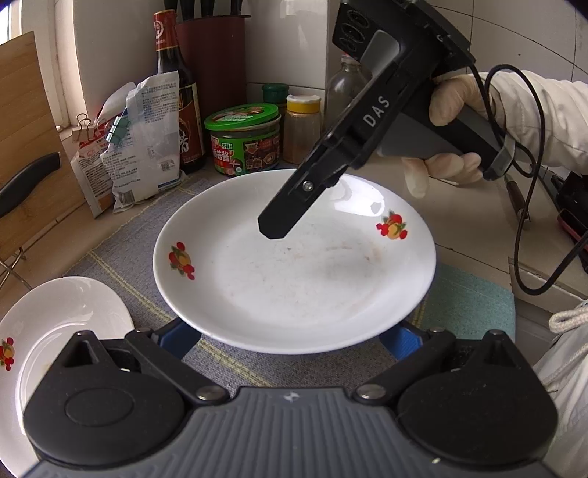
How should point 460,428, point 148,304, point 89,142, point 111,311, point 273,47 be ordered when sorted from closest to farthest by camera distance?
point 460,428 → point 111,311 → point 148,304 → point 89,142 → point 273,47

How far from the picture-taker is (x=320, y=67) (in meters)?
0.343

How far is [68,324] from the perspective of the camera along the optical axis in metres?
0.172

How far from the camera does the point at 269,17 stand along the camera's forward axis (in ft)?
1.047

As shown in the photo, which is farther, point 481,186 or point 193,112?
point 481,186

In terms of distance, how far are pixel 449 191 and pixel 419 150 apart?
0.762ft

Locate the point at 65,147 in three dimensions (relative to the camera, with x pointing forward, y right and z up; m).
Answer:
(0.250, -0.297, 0.130)

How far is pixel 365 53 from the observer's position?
170 millimetres

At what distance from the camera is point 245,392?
60 millimetres

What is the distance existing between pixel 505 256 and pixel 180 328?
1.101ft

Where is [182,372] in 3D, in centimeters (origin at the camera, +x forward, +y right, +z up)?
(6.8, -3.1, -3.6)

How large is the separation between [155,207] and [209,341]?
0.200 metres

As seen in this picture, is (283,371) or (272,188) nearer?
(283,371)

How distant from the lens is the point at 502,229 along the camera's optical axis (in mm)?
289

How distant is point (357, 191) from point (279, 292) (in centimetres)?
10.0

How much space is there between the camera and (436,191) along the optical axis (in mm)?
348

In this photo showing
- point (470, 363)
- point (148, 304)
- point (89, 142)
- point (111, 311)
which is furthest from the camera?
point (89, 142)

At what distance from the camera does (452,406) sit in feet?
0.155

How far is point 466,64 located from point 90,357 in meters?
0.230

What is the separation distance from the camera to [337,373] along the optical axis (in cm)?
16.8

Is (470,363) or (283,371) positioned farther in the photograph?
(283,371)

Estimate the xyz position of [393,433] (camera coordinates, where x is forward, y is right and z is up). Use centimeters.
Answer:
(4.5, 2.1, -3.9)

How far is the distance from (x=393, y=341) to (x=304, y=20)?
0.422m
